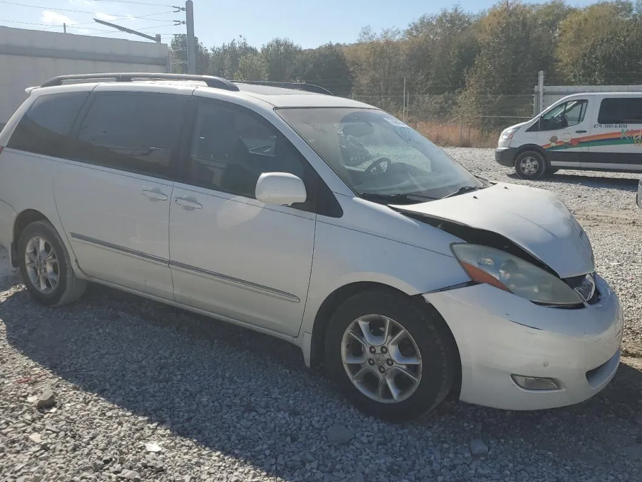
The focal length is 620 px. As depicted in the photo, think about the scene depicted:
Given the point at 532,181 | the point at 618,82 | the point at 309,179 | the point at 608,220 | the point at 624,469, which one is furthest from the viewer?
the point at 618,82

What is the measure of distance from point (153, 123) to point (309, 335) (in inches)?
75.8

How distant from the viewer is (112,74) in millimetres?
5153

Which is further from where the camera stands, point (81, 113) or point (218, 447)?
point (81, 113)

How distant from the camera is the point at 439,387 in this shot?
10.8 feet

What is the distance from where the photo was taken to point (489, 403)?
10.7 ft

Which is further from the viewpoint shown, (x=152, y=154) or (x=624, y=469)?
(x=152, y=154)

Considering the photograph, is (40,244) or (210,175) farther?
(40,244)

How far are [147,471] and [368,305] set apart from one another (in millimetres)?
1423

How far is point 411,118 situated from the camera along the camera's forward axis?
29.3 m

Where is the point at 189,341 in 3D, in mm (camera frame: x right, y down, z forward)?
(-970, 741, 4500)

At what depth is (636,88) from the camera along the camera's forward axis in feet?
67.2

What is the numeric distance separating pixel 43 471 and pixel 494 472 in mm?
2205

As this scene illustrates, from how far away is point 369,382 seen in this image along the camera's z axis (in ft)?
11.7

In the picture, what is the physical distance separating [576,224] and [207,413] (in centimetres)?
258

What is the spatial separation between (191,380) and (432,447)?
1.58 m

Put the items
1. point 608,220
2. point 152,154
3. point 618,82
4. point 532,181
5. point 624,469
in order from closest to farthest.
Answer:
point 624,469 → point 152,154 → point 608,220 → point 532,181 → point 618,82

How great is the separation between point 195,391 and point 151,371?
0.43 meters

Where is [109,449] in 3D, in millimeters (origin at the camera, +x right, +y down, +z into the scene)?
(-1088, 1072, 3106)

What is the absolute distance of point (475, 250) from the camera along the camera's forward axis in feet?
10.7

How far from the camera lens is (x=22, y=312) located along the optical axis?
5065mm

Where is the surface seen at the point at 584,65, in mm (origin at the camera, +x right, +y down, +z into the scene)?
(13475, -8974, 32305)

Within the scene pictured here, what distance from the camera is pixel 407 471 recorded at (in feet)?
9.97
